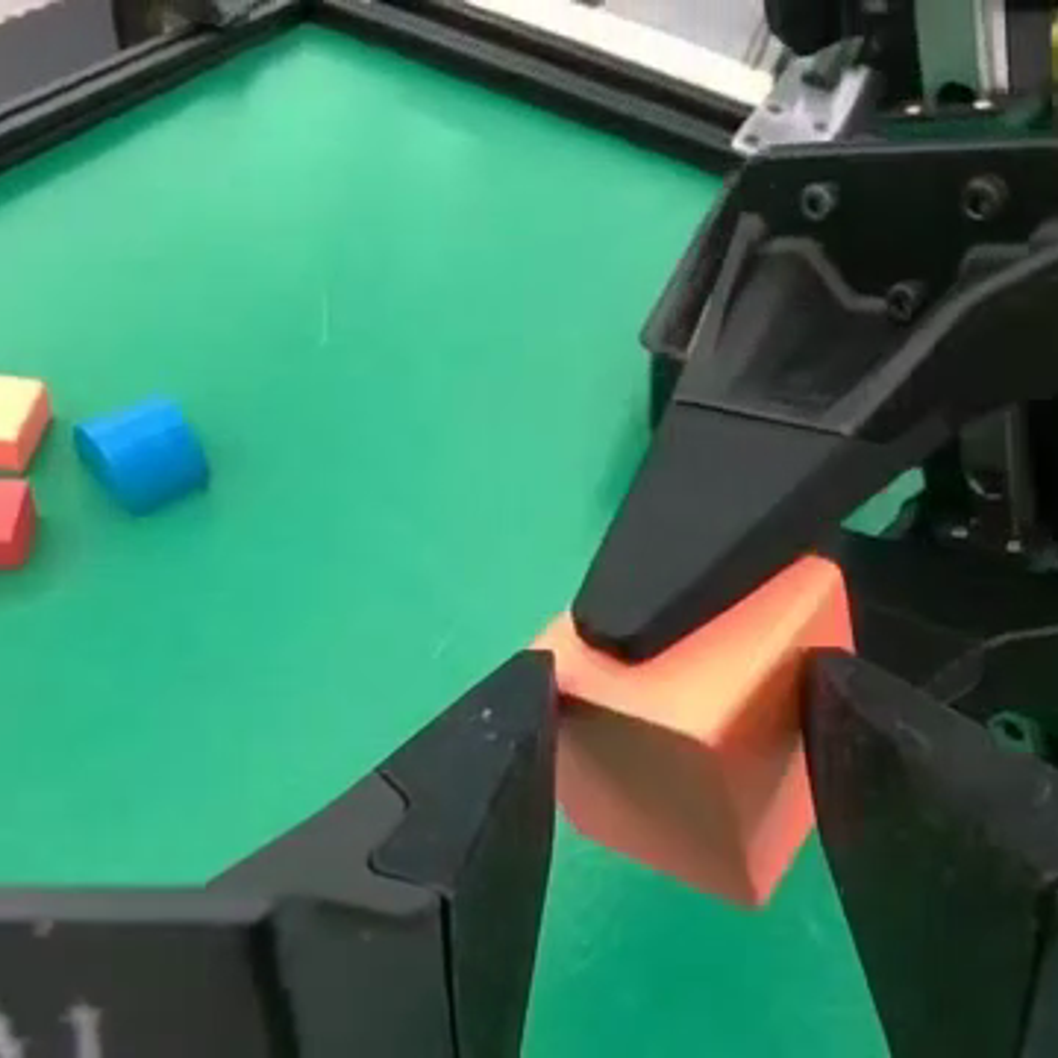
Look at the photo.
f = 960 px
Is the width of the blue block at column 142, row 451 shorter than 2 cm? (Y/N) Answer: N
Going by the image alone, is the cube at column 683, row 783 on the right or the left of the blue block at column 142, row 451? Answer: Right
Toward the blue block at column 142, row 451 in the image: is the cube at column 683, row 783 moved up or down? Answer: Up
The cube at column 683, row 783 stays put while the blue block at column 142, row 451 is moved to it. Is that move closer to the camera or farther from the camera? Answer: Closer
